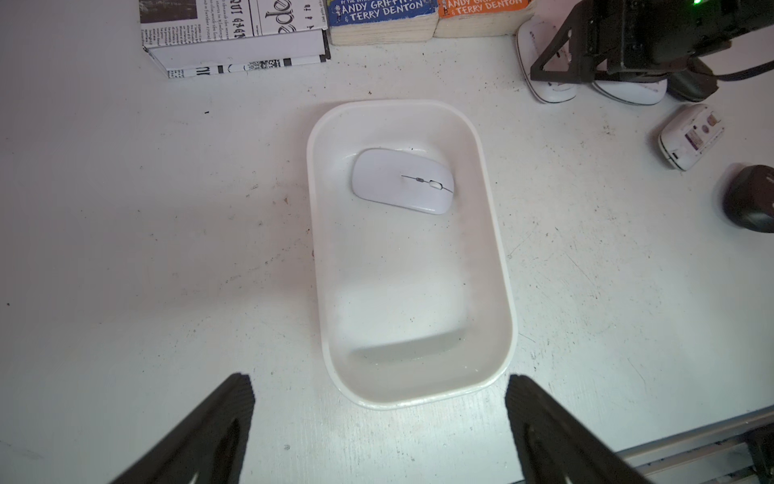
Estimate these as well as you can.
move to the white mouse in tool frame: right 2 cm / up 1 cm / forward 21 cm
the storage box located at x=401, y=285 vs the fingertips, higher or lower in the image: higher
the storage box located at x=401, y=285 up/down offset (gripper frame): down 8 cm
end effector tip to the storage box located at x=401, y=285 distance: 19 cm
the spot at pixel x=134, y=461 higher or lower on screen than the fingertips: lower
